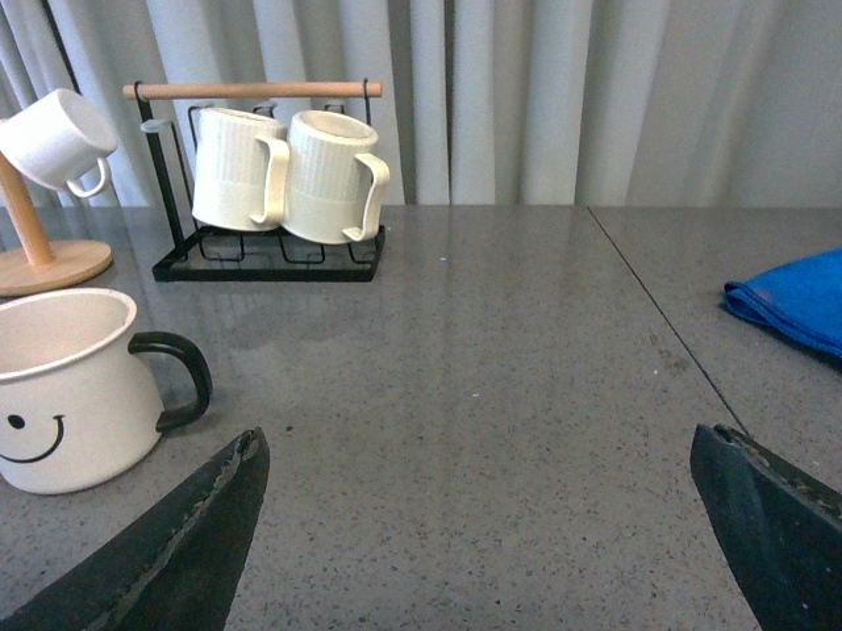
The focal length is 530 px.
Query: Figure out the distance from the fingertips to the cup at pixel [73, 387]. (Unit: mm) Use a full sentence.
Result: The separation between the fingertips and the cup at pixel [73, 387] measures 245 mm.
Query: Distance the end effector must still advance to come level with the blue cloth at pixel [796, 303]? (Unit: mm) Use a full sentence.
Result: The gripper's remaining advance to be level with the blue cloth at pixel [796, 303] is 305 mm.
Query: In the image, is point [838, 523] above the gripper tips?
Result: No.
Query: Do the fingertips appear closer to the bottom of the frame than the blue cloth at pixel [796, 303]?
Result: Yes.
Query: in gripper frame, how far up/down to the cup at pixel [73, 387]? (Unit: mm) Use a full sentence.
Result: The TCP, moving up or down in the end effector's frame to center on the cup at pixel [73, 387], needs to go 90 mm down.
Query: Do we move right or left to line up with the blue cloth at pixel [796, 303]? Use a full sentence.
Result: For alignment with the blue cloth at pixel [796, 303], the direction of travel is right.
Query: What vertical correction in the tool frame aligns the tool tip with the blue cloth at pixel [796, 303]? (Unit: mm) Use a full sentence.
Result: For the arm to point straight at the blue cloth at pixel [796, 303], its up/down shift in the end effector's frame is 132 mm down.
